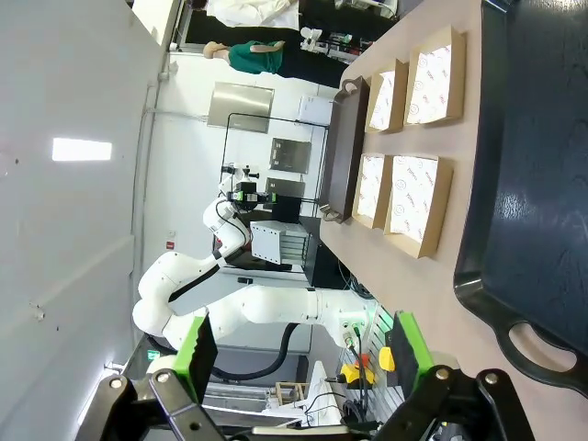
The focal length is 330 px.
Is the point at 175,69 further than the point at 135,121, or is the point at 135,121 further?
the point at 175,69

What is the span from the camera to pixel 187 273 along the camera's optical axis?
104.9 cm

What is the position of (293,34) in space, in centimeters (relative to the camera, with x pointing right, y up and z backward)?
(-1.5, 178.8, -270.5)

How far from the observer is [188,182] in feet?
14.471

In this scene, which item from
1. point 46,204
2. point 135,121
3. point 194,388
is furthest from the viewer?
point 135,121

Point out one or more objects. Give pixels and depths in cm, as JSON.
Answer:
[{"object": "like lamp", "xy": [81, 150], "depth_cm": 247.3}]

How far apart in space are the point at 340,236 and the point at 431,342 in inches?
20.01

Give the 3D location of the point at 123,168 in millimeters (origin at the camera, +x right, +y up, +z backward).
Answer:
(-1997, 705, -3489)

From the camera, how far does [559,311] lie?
0.219 m

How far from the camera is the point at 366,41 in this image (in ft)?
8.573

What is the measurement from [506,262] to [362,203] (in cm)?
43.5

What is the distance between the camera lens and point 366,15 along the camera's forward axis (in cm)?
226.0

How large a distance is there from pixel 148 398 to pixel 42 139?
2614mm

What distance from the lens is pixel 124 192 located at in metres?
3.608

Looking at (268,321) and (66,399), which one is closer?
(268,321)

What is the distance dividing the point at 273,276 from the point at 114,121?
8.822 ft

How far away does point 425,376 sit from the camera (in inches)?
3.57

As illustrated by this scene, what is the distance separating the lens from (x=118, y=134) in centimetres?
319.0
